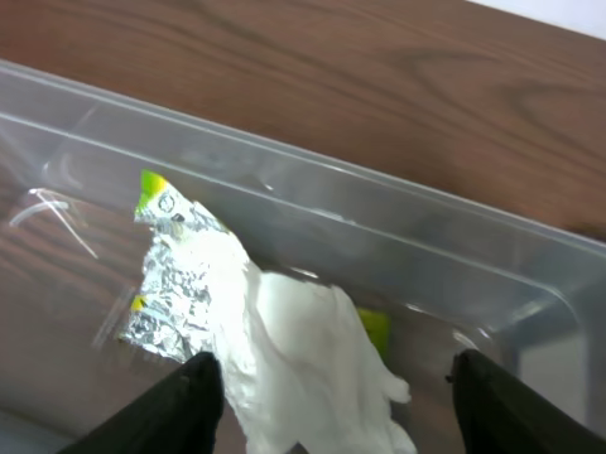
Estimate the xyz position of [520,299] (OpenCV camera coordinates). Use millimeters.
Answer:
(98, 33, 177)

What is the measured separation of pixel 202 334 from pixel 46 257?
0.108 meters

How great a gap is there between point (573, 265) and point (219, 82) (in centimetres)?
25.9

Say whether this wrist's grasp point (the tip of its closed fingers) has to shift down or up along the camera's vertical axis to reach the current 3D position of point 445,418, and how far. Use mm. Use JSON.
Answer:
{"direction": "down", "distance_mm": 62}

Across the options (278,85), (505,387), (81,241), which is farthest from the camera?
(278,85)

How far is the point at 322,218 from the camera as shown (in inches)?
7.17

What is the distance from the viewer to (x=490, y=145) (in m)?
0.283

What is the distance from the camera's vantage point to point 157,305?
0.206m

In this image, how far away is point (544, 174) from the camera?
0.890 feet

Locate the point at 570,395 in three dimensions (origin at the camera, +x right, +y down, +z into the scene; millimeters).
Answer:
(106, 67, 154)

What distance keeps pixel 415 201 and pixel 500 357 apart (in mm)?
116

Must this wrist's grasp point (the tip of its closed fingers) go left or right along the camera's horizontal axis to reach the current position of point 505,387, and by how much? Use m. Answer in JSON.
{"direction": "right", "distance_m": 0.031}

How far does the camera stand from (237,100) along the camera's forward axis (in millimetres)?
299

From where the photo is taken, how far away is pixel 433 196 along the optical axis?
148 millimetres

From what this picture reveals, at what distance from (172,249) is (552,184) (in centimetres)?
24.5

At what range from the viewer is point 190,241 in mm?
194

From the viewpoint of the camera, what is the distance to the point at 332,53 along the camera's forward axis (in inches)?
12.72

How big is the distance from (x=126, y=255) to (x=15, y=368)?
73mm

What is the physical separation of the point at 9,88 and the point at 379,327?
0.669 feet

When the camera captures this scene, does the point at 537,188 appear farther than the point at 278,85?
No

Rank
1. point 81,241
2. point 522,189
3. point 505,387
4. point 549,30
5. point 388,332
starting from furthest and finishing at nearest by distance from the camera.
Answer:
point 549,30, point 522,189, point 81,241, point 388,332, point 505,387

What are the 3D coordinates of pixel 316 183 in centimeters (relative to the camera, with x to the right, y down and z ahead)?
(0.6, -1.7, 16.4)

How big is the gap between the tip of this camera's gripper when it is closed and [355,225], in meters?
0.091

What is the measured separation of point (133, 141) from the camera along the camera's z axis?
184 mm

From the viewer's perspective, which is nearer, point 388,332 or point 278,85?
point 388,332

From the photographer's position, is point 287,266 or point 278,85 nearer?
point 287,266

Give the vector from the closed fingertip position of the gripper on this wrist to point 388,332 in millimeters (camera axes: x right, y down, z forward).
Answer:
(40, 23, 122)
